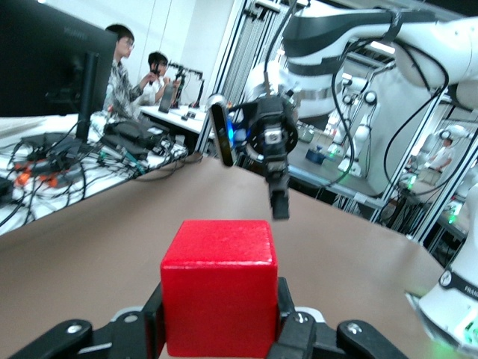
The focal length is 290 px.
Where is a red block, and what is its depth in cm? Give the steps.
Pixel: (219, 263)
Opposite edges: (162, 289), (277, 289)
Size in pixels = 277 - 162 = 115 px
Real size ~ 5.0 cm
Depth = focal length * real size / size in pixels = 290 * 5.0 / 115 = 12.6 cm
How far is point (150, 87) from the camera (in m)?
2.682
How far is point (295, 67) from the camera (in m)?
0.455
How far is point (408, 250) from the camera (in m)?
1.242
